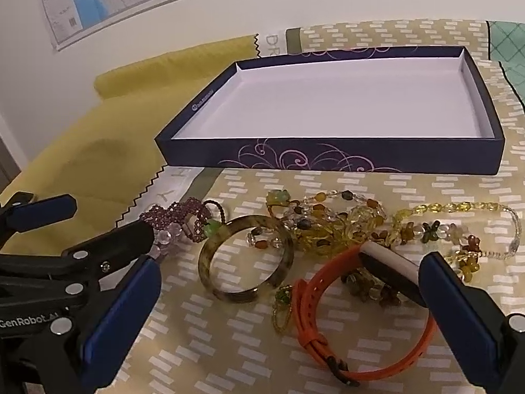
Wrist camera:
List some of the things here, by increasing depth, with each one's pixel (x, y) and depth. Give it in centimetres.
1. orange fitness band: [306, 297]; 14.7 cm
2. yellow beaded bracelet: [465, 259]; 15.1 cm
3. dark blue box lid: [482, 154]; 19.1 cm

